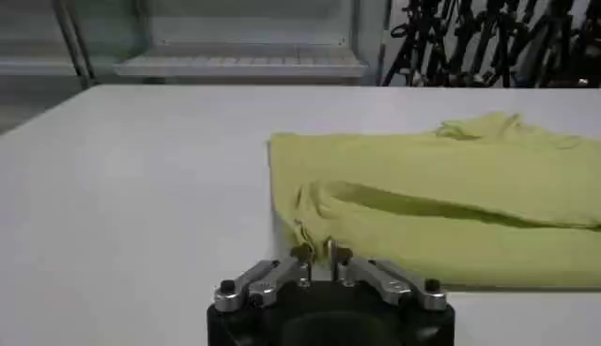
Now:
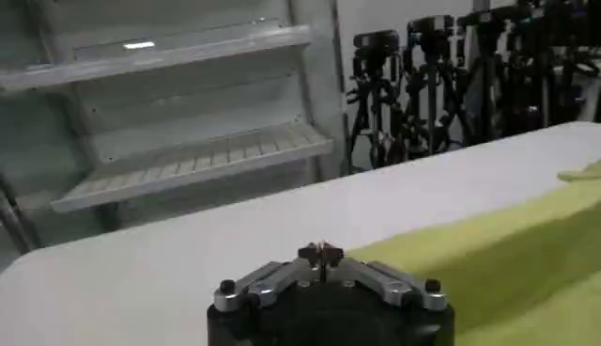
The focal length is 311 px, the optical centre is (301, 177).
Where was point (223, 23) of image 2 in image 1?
out of view
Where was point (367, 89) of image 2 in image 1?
[417, 26]
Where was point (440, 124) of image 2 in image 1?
[481, 80]
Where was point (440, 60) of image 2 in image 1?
[503, 10]
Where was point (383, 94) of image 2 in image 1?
[431, 33]
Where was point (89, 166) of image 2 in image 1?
[145, 45]
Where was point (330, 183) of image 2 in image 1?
[346, 88]
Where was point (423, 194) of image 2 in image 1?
[421, 109]
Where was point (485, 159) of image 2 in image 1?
[492, 98]
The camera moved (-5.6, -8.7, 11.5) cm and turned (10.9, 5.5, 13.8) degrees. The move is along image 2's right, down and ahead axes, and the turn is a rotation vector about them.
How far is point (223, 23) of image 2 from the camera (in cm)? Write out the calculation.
Match in image 1: out of view, so can't triangulate
Depth ≈ 125.1 cm
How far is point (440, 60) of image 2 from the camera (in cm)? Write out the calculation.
Match in image 1: (503, 10)
Lens distortion: small
Corrected for the turn = (503, 10) rotated by (-10.9, -5.5, -13.8) degrees = (416, 52)
Disparity in x = 416 - 440 = -24 px
Pixels from centre = 416 - 301 = 115 px
Depth = (focal length × move right - pixels from centre × move ahead) / disparity = (311 × (-5.6) - 115 × 11.5) / (-24) = (-1741.6 - 1322.5) / (-24) = -3064.1 / (-24) = 127.7 cm
